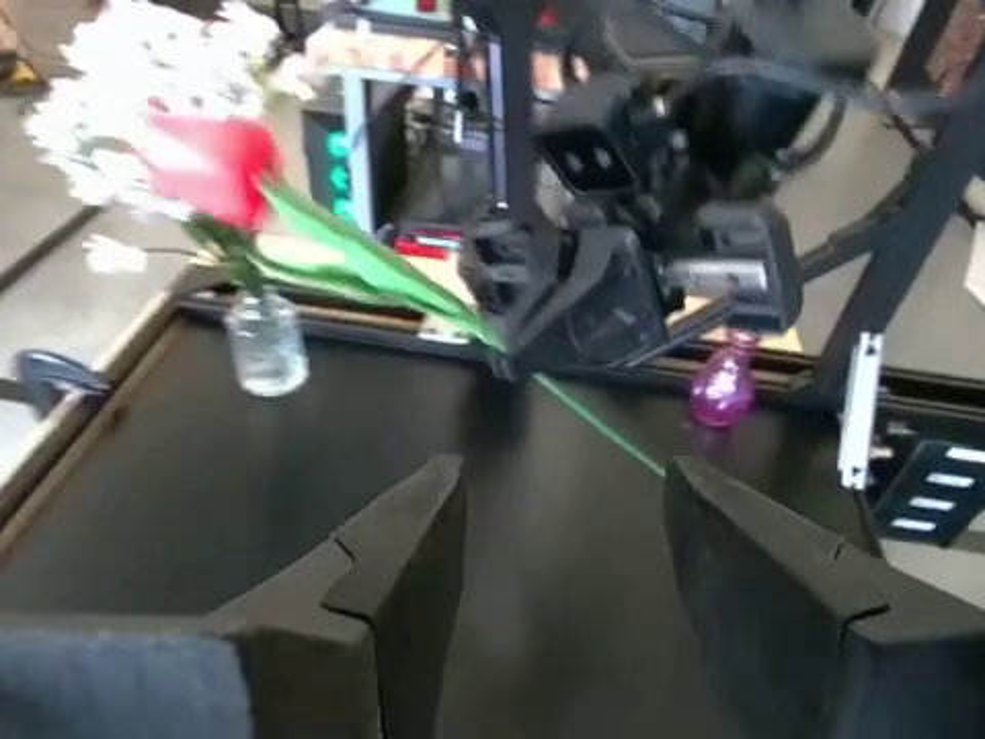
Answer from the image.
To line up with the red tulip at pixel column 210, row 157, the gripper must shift left.
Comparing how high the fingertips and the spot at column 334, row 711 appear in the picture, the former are higher.
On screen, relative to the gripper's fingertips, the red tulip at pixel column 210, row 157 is higher.
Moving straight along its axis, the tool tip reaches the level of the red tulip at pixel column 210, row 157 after 0.37 metres.
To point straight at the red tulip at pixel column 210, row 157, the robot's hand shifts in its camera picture up.
